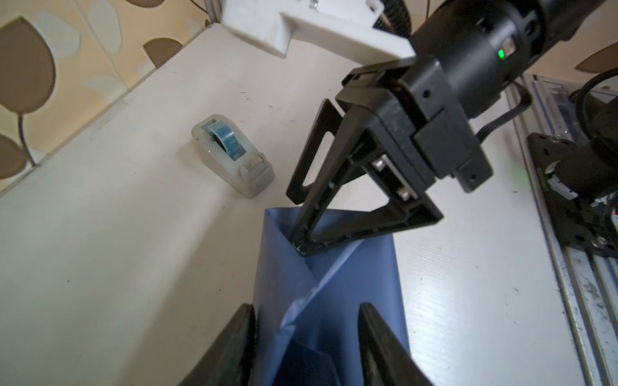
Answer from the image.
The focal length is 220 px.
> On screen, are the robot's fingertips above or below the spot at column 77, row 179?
below
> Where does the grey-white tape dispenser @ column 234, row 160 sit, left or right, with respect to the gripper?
left
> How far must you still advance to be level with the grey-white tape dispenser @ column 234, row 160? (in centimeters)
21.1
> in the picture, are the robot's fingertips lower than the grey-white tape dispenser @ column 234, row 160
yes
